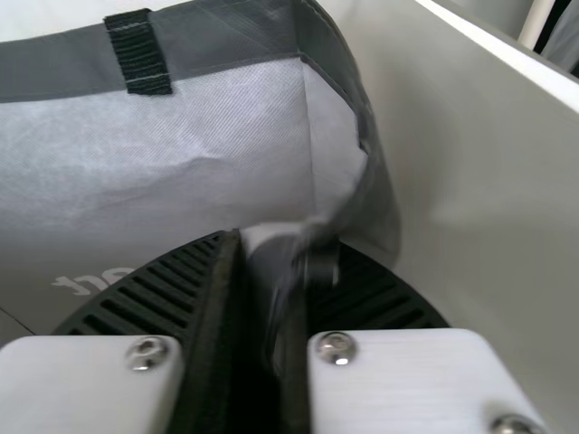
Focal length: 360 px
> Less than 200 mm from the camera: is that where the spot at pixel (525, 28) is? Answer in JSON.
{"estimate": false}
